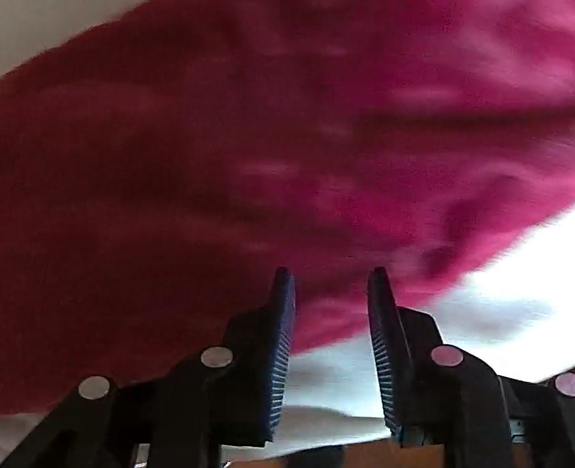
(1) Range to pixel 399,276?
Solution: 19.9 centimeters
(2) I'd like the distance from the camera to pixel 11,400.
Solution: 23.3 centimeters
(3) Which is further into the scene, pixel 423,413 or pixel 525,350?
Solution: pixel 525,350
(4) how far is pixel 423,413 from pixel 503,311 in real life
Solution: 15.3 centimeters
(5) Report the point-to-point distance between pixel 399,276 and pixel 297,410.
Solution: 10.1 centimeters
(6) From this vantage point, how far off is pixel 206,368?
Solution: 8.4 centimeters
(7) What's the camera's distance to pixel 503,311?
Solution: 19.7 centimeters
